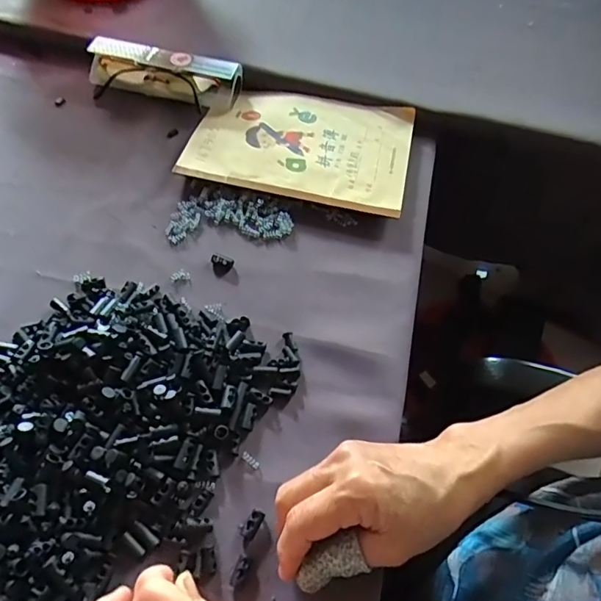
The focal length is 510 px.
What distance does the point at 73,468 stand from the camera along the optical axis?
32.2cm

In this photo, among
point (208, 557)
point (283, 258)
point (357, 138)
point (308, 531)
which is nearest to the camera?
point (308, 531)

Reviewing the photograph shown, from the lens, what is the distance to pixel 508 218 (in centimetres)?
63.5

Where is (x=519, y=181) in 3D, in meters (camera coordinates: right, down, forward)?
(0.244, -0.132, 0.573)

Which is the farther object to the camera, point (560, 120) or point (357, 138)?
point (560, 120)

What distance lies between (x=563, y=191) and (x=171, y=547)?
52.9 cm

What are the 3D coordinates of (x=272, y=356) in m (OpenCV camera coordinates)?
(-0.022, 0.043, 0.392)

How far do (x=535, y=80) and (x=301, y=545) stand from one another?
68.3 cm

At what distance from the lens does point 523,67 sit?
0.683m

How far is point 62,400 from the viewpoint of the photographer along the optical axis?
0.351 metres

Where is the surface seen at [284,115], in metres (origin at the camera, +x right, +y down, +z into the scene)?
(-0.016, -0.188, 0.523)

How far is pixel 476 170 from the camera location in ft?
1.879

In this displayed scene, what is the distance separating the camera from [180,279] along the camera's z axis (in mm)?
425

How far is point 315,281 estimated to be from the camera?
0.433 m

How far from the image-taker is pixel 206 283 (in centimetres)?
42.3

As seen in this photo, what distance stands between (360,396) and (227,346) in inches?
4.17

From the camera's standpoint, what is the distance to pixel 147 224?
452 millimetres

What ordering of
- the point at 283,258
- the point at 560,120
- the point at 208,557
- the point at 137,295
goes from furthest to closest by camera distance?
1. the point at 560,120
2. the point at 283,258
3. the point at 137,295
4. the point at 208,557

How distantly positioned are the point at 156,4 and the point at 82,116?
0.637 ft

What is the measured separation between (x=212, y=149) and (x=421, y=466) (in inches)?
13.49

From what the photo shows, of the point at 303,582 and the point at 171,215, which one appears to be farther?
the point at 171,215

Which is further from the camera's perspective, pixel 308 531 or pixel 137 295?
pixel 137 295

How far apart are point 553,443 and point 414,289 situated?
16.8 centimetres
